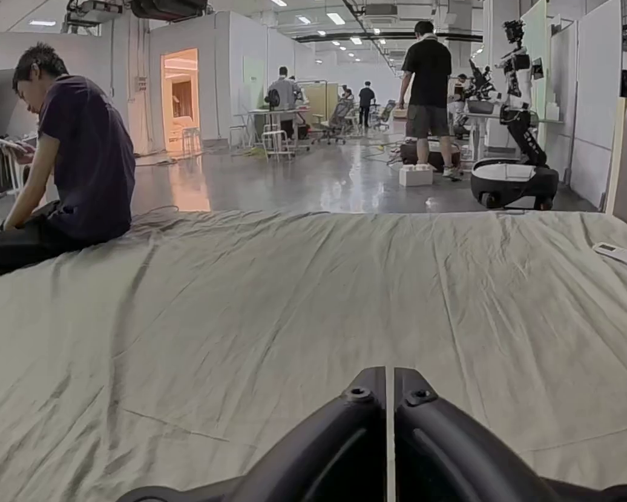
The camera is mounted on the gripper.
Tell me if the point at (432,0) is farther away than the point at (460,250). Yes or no?
yes
What's the distance from my viewpoint to the point at (110,354) (inches)? Round it. Tell me briefly.
In this image, the depth of the point at (110,354) is roughly 18 inches.
From the viewpoint of this shot, is the point at (217,140) under 600 inches away? Yes or no?
yes
How far away does the point at (341,426) sit from the point where this was shot (inches)? Round it. Tell me briefly.
From the viewpoint of this photo, the point at (341,426) is 3 inches away.
